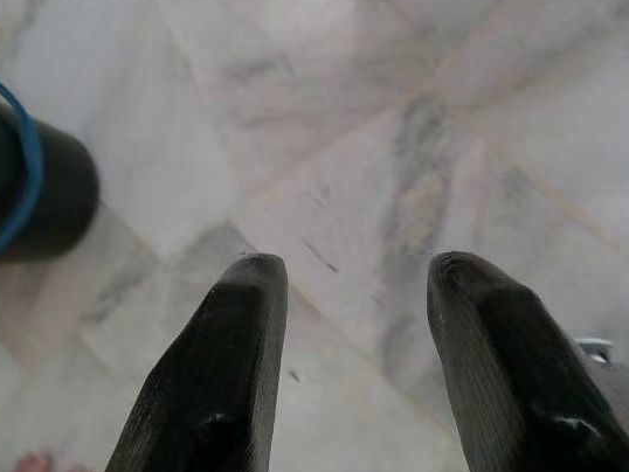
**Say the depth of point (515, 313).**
Around 6.7 centimetres

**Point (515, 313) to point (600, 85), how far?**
Around 64.5 centimetres

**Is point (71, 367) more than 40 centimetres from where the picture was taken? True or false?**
True

